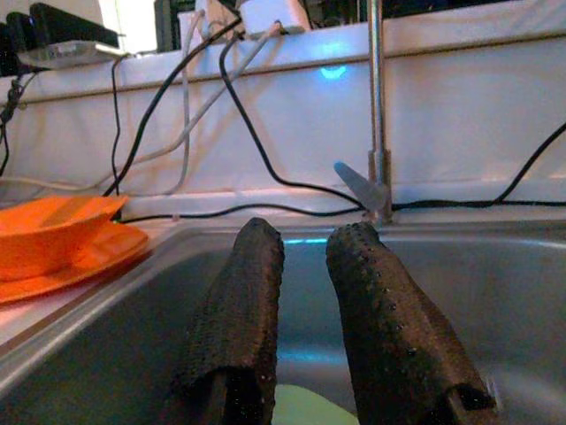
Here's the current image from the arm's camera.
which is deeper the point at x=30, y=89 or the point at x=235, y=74 point at x=30, y=89
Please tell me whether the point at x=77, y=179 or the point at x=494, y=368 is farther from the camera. point at x=77, y=179
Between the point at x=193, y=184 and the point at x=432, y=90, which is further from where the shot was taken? point at x=193, y=184
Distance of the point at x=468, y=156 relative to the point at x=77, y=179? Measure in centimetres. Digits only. 58.9
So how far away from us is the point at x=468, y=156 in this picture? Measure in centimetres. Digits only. 45.0
